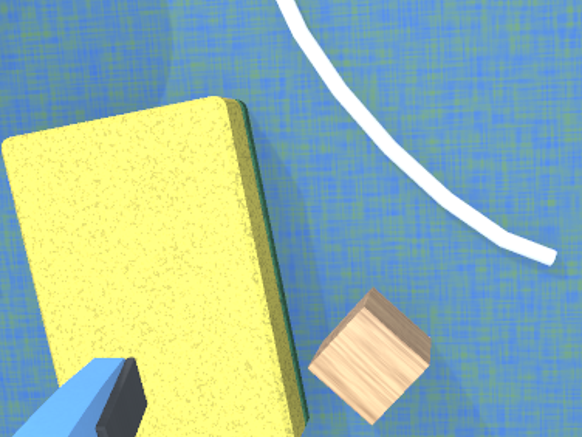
Prompt: What's the camera depth reading for the cube at [372, 357] (centimetres)?
Response: About 19.7cm

Prompt: How far away from the viewer does the sponge at [166, 276] sit (centimetres)?
Response: About 20.9cm

Prompt: Check: the point at [167, 371] nearer than 9cm to camera? True or false?
Response: False

